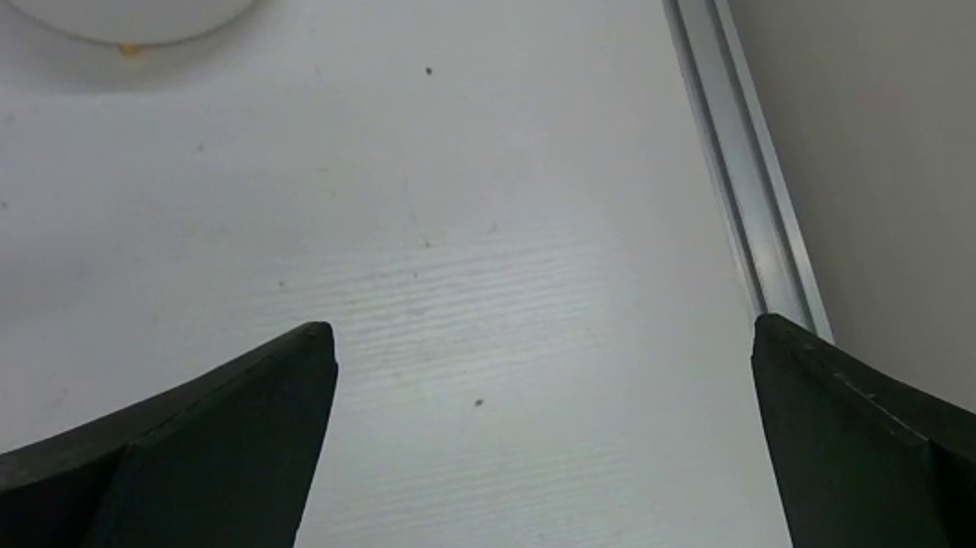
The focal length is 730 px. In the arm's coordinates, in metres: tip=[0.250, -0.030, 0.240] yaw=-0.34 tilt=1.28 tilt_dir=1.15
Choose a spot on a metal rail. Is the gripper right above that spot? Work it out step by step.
Metal rail: pixel (710, 88)
Spot straight below the gripper: (442, 450)
Gap right in the picture: about 0.164 m
Gap up in the picture: about 0.238 m
Picture right, in the arm's axes = (cos(yaw), sin(yaw)) = (cos(-0.34), sin(-0.34)) = (0.943, -0.333)
Picture up, in the arm's axes = (-sin(yaw), cos(yaw)) = (0.333, 0.943)
Move = gap right * picture right + gap up * picture up = 0.164 * (0.943, -0.333) + 0.238 * (0.333, 0.943) = (0.234, 0.170) m
Goal = tip + move = (0.250, -0.030) + (0.234, 0.170) = (0.484, 0.140) m
Distance to move = sqrt(0.234^2 + 0.170^2) = 0.289 m
Lined up (within 0.02 m)? 0.289 >= 0.02, so no
